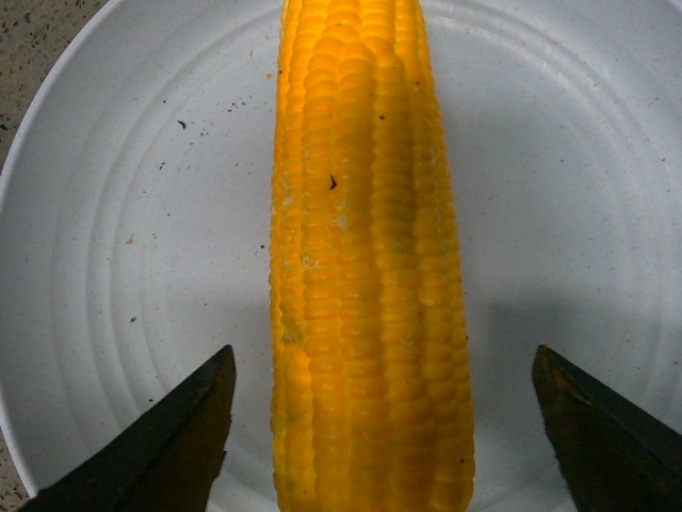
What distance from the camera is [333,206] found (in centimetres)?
9.3

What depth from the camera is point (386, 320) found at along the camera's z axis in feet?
0.287

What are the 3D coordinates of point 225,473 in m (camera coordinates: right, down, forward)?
(-0.036, 0.065, 0.129)

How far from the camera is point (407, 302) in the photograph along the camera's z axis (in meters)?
0.089

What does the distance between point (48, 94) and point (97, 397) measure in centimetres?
8.9

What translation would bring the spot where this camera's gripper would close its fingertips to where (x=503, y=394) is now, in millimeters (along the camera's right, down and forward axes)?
(42, 18, 29)

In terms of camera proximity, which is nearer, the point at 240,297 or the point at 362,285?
the point at 362,285

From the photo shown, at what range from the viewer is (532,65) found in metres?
0.139

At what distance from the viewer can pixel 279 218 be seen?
10.1cm

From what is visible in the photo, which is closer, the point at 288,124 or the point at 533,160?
the point at 288,124

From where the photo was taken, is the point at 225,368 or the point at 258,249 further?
the point at 258,249

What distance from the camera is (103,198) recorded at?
0.134 m

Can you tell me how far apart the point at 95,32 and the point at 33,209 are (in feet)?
0.176

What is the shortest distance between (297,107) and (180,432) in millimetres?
74

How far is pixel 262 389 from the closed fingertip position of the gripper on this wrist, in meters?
0.049

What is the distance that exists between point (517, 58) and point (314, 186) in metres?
0.093

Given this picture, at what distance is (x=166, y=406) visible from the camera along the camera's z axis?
0.077 meters

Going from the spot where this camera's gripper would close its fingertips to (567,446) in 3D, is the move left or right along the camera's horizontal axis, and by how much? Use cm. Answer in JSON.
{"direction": "right", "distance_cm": 3.9}

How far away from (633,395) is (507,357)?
0.038m

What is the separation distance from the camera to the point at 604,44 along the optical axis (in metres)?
0.129

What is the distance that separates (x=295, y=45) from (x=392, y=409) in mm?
90

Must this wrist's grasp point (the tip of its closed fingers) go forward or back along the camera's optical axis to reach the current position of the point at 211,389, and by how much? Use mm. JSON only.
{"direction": "back", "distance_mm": 17}

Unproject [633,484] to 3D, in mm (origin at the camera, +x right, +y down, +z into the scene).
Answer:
(49, 38, 71)

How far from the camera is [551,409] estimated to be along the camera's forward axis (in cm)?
9.3

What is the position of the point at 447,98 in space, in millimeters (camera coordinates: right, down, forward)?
(35, -54, 140)
